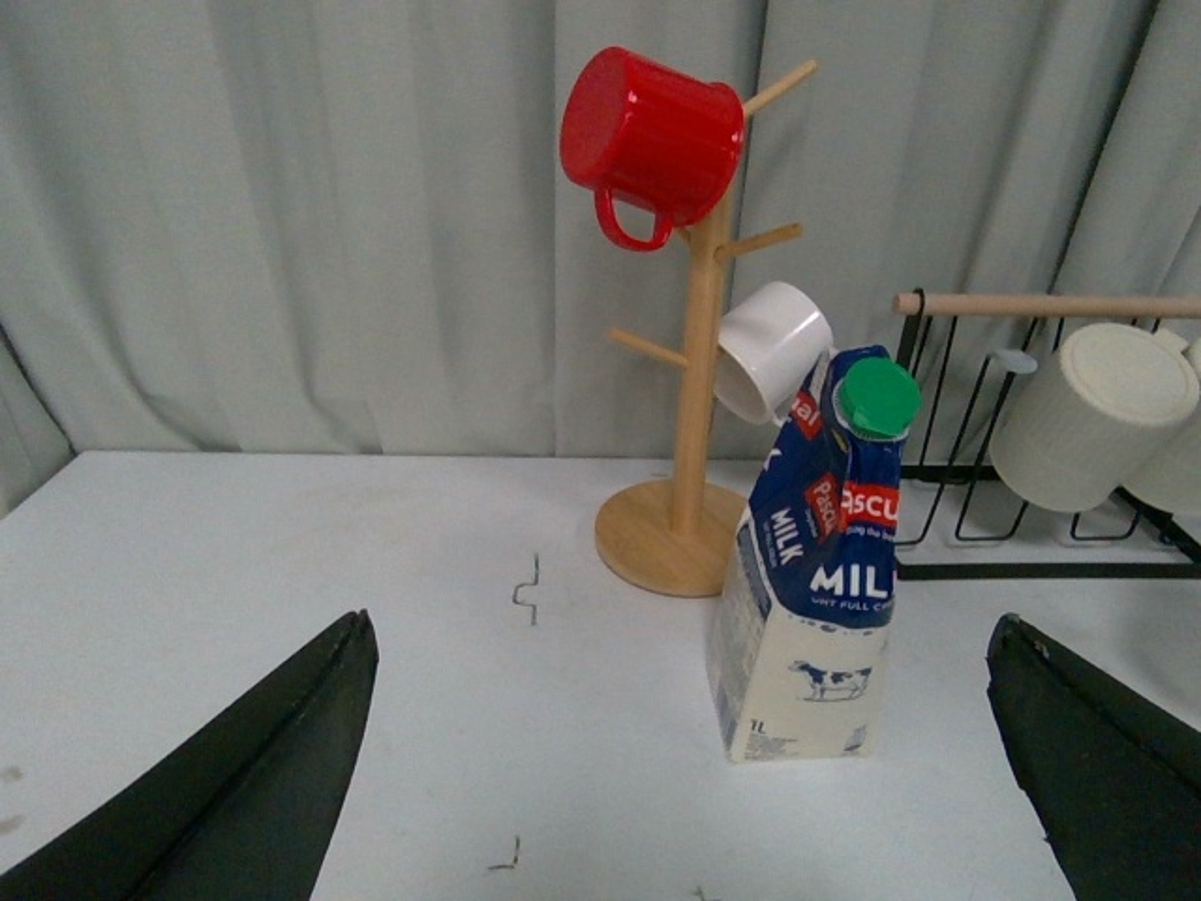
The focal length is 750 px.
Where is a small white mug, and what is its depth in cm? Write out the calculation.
Location: (770, 346)
Edge pixels: (728, 408), (802, 293)
Size in the image = √((802 − 728)² + (408 − 293)²) = 137 px
Actual size ≈ 8.6 cm
Depth = focal length × actual size ÷ size in the image = 750 × 8.6 ÷ 137 = 47.1 cm
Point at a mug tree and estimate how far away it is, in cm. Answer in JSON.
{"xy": [699, 374], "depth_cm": 45.0}
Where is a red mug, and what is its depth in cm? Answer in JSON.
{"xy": [646, 134], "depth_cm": 34.2}
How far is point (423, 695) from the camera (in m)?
0.413
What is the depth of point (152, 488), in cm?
58.4
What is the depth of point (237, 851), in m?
0.069
